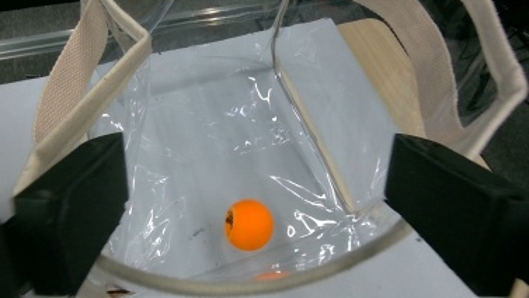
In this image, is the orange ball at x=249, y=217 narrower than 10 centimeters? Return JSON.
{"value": true}
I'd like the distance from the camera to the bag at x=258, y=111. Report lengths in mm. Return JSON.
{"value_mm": 356}
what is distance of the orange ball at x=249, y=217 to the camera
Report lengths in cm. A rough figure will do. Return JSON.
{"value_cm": 27}
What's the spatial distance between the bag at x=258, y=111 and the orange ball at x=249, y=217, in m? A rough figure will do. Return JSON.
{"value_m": 0.13}
